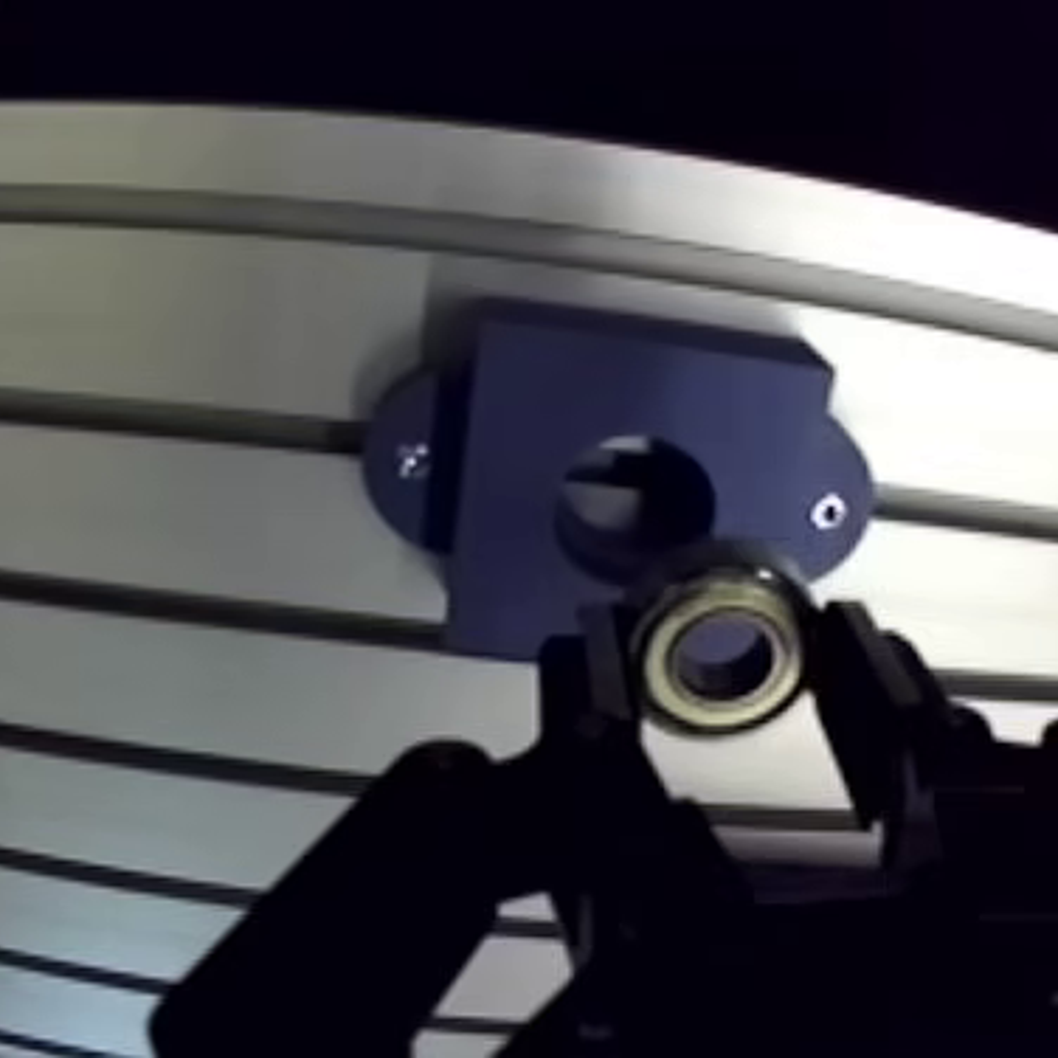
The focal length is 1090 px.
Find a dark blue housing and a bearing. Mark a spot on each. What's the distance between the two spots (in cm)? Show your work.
Dark blue housing: pixel (533, 423), depth ~ 22.1 cm
Bearing: pixel (721, 648), depth ~ 18.2 cm
Offset across the image ~ 5.3 cm
Depth offset = 22.1 - 18.2 = 3.9 cm
Straight-line distance = sqrt(offset across the image**2 + depth offset**2) = sqrt(5.3**2 + 3.9**2) = 6.6 cm
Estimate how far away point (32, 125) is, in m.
0.213
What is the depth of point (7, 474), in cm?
24.9
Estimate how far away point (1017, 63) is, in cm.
21.9
